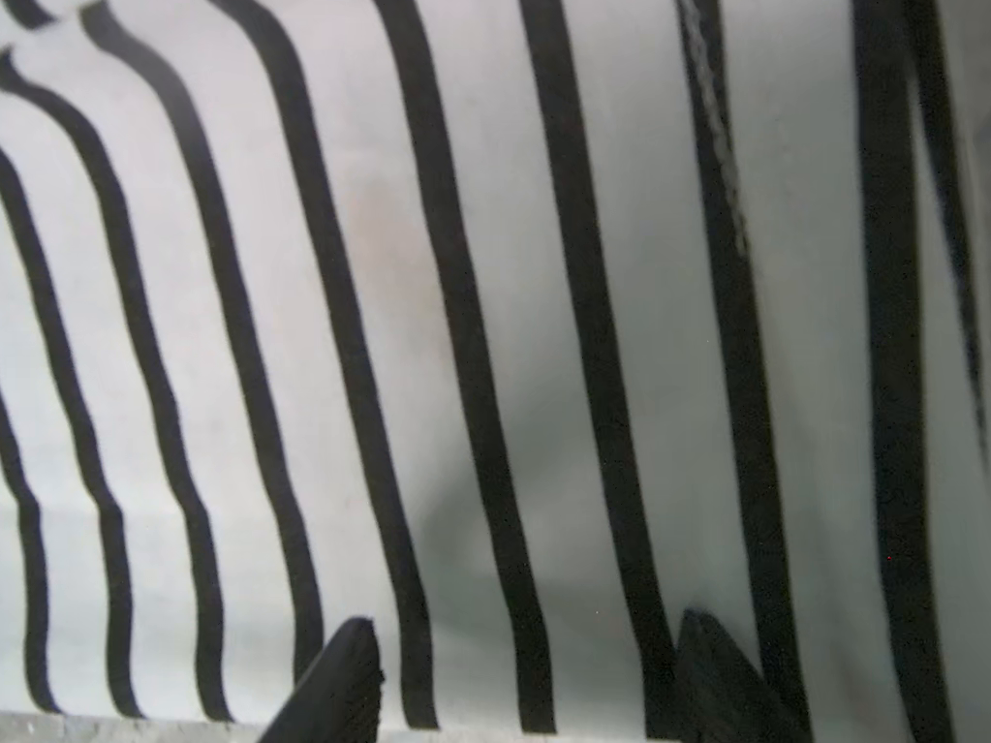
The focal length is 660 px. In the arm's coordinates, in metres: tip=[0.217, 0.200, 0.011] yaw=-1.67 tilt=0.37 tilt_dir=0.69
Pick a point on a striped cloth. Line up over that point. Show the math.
Striped cloth: at (270, 199)
Spot straight below the gripper: (530, 617)
Error right in the image ≈ -0.038 m
Error up in the image ≈ 0.060 m
Image right, in the arm's axes = (cos(yaw), sin(yaw)) = (cos(-1.67), sin(-1.67)) = (-0.099, -0.995)
Image up, in the arm's axes = (-sin(yaw), cos(yaw)) = (0.995, -0.099)
Move = error right × image right + error up × image up = -0.038 × (-0.099, -0.995) + 0.060 × (0.995, -0.099) = (0.063, 0.032) m
New position = tip + move = (0.217, 0.200) + (0.063, 0.032) = (0.280, 0.232) m
Distance to move = √(0.063² + 0.032²) = 0.071 m
Lined up before moving (within 0.02 m)? 0.071 ≥ 0.02, so no
